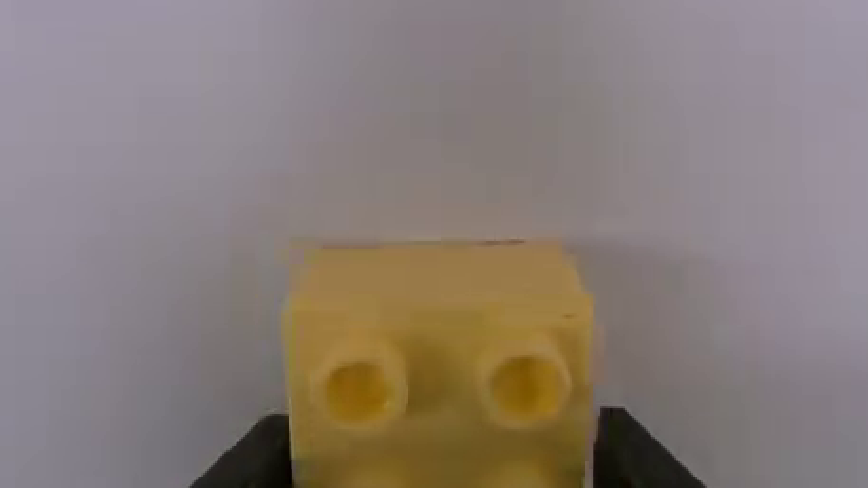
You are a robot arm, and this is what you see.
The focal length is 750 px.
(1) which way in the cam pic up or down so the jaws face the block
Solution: up
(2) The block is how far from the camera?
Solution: around 8 cm
